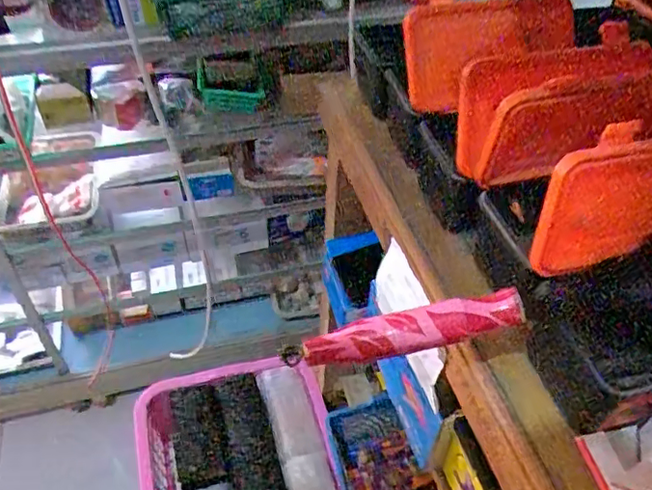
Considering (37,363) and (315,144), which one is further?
(37,363)

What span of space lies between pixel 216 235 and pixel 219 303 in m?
0.256

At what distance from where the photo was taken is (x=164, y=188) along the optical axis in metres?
1.227

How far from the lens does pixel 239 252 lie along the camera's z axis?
142.7cm

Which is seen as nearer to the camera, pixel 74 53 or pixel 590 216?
pixel 590 216

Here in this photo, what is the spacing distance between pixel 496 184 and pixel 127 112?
2.766 ft

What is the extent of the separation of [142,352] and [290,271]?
1.490ft

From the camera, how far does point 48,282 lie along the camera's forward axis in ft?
4.249

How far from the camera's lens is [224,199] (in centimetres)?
124.1

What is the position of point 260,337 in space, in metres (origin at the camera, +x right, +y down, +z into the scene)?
(-0.183, 0.259, 1.587)

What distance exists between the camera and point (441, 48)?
1.551 feet

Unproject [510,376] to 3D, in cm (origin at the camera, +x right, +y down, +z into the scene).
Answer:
(11.8, 8.4, 35.9)

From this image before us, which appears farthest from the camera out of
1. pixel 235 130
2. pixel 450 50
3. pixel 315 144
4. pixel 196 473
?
pixel 315 144

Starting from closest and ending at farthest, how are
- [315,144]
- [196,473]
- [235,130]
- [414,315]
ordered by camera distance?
[414,315] < [196,473] < [235,130] < [315,144]

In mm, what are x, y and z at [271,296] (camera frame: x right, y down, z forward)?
(-149, 141, 1546)

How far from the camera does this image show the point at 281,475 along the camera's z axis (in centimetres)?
91.2

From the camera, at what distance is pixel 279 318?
5.227ft

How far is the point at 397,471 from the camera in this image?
817 millimetres

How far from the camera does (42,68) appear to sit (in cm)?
116.1

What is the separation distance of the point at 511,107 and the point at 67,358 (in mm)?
1423

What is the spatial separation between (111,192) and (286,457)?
2.353 ft

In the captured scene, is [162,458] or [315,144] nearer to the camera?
[162,458]

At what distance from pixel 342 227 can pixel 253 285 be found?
82.5cm
